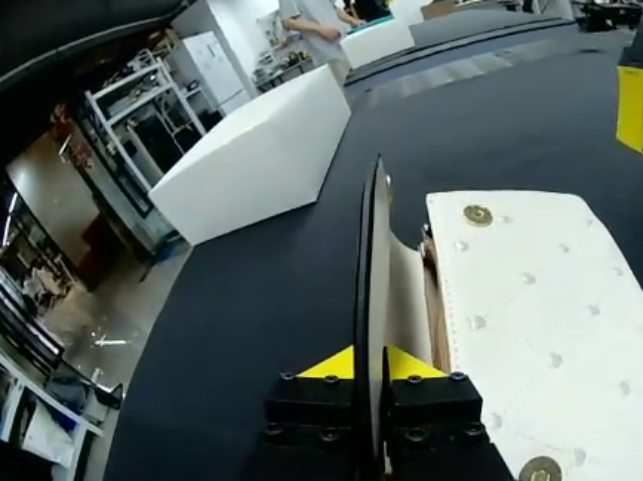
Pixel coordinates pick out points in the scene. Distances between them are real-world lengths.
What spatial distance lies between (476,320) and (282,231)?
14.42 inches

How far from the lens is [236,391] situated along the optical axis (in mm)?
284

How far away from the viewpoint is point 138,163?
2696mm

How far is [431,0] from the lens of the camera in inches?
133.52

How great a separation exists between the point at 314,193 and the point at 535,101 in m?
0.404

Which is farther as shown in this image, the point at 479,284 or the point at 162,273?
the point at 162,273

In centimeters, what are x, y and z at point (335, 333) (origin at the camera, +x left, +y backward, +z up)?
(-1.1, -27.8, -8.5)

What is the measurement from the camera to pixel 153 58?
3.281m

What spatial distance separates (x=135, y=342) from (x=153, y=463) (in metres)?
2.433

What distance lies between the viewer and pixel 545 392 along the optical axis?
9.4 centimetres

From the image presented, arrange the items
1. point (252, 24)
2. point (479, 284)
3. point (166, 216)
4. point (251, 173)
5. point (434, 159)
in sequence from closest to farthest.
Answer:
point (479, 284) → point (434, 159) → point (251, 173) → point (166, 216) → point (252, 24)

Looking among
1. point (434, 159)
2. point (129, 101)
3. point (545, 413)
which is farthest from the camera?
point (129, 101)

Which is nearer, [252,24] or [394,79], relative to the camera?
[394,79]

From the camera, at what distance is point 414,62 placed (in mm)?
979

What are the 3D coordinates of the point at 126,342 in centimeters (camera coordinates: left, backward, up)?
(174.1, -226.1, -87.2)

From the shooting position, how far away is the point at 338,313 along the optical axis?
0.296 m

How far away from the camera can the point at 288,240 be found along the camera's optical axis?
1.452 feet

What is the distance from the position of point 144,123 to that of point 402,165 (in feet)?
11.472

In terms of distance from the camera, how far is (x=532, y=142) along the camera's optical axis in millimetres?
326

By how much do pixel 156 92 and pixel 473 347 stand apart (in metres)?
4.167

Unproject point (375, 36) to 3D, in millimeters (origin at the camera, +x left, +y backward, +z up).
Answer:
(-224, -1267, 987)

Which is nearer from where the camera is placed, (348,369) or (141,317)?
(348,369)

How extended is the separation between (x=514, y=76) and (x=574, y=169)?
0.394 meters
